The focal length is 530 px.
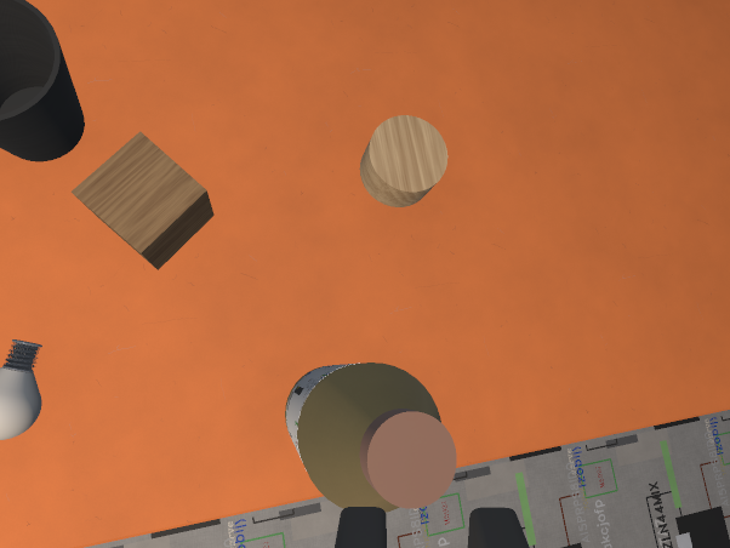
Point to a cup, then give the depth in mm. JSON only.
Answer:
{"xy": [20, 76], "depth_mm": 349}

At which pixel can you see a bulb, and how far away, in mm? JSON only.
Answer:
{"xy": [10, 395], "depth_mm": 299}

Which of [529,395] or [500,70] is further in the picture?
[500,70]

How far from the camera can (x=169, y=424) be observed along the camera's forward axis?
34.4 cm

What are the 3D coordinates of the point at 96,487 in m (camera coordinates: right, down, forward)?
(-0.167, 0.133, 0.329)

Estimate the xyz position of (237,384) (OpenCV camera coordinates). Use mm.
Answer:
(-86, 75, 356)

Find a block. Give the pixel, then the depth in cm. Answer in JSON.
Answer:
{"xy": [147, 200], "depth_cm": 31.3}

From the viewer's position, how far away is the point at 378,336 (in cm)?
38.1

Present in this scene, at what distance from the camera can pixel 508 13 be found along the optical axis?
453 millimetres

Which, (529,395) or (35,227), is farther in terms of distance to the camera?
(529,395)

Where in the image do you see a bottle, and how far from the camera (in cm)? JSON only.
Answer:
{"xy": [389, 446], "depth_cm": 17.0}

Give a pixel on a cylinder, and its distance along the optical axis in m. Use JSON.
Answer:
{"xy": [403, 160], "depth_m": 0.370}

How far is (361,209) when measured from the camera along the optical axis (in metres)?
0.395

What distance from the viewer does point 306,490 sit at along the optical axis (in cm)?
35.3

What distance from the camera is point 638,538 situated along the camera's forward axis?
111.3cm

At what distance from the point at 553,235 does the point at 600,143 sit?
97mm

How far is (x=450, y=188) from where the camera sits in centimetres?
41.2

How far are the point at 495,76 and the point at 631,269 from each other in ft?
0.638

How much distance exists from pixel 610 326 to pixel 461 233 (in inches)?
5.54

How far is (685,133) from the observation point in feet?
1.529

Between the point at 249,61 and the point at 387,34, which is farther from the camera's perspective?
the point at 387,34

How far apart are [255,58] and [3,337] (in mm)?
260
